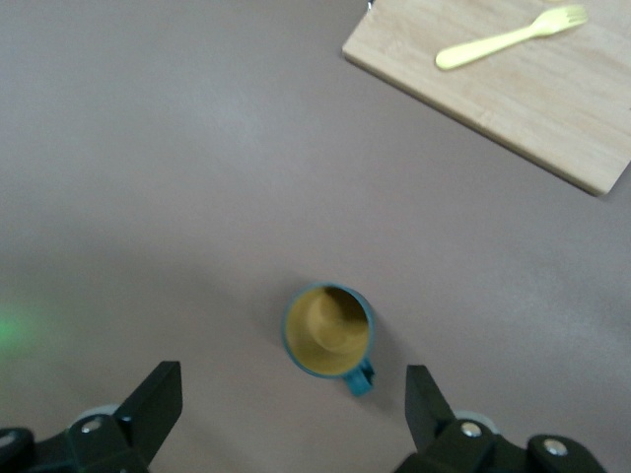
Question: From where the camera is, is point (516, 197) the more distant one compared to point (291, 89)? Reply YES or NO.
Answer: NO

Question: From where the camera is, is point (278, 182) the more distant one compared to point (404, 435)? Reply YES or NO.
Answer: YES

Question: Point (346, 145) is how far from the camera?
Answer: From the viewpoint of this photo, point (346, 145) is 0.454m away.

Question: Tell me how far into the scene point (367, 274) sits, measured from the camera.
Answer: Point (367, 274) appears at a camera distance of 0.431m.

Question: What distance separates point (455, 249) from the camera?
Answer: The image puts point (455, 249) at a depth of 0.416m.

